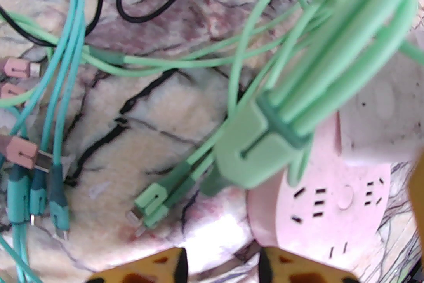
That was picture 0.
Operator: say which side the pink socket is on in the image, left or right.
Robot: right
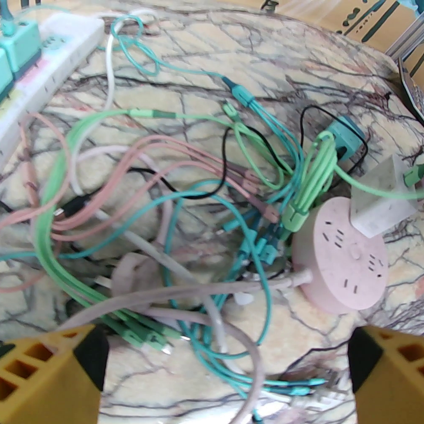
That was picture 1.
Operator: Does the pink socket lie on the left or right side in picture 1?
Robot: right
